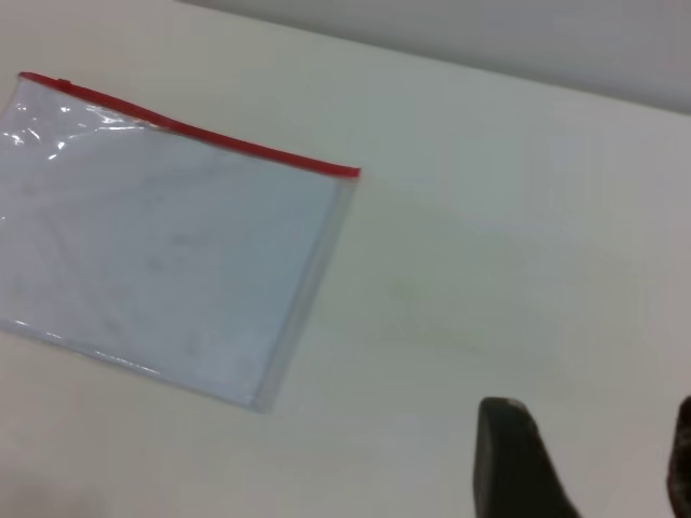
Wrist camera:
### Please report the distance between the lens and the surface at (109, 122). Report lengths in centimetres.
59.5

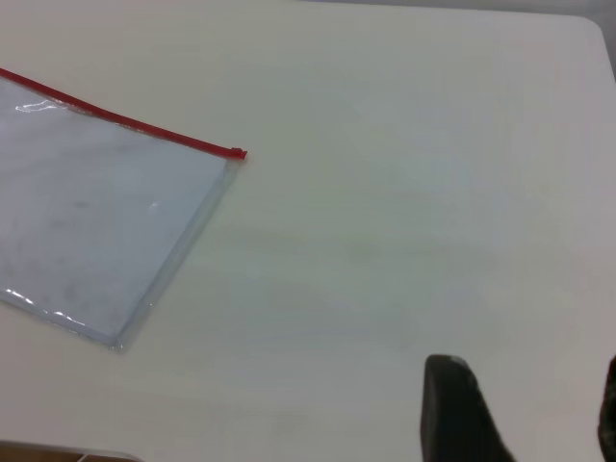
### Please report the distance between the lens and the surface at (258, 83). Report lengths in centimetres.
65.9

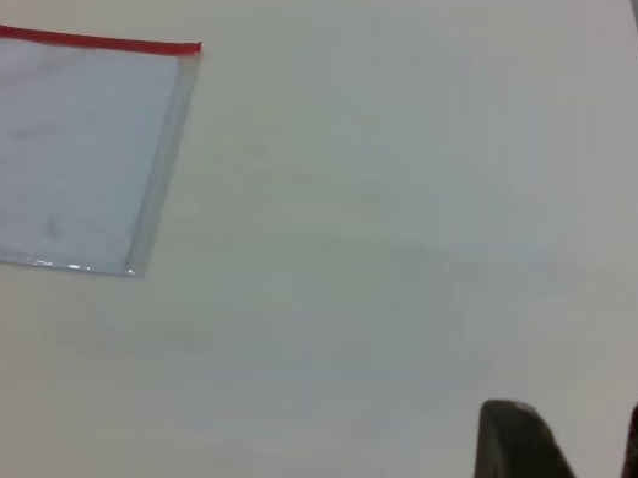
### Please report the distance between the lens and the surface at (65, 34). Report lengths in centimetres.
64.4

